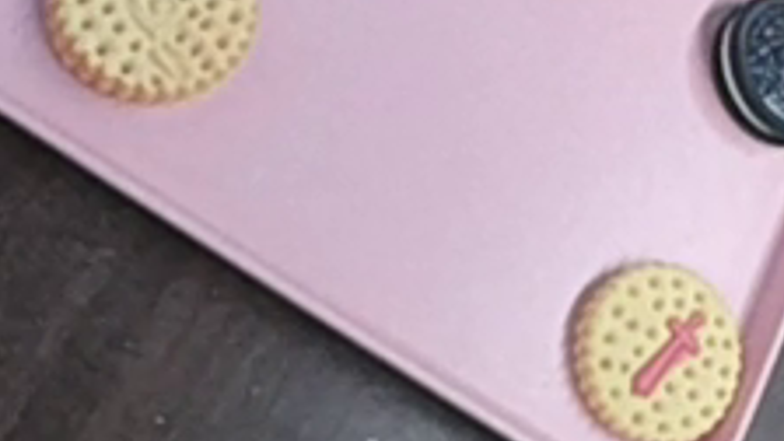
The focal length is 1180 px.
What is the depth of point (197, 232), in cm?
25.8
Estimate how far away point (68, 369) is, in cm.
25.6
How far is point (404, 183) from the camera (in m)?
0.289
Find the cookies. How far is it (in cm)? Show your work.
Pixel: (155, 8)
Edge pixels: (43, 5), (257, 5)
Size in the image = 257 − 43 = 214 px
Actual size ≈ 5.0 cm
Distance from the camera = focal length × actual size ÷ size in the image = 1180 × 5.0 ÷ 214 = 27.6 cm
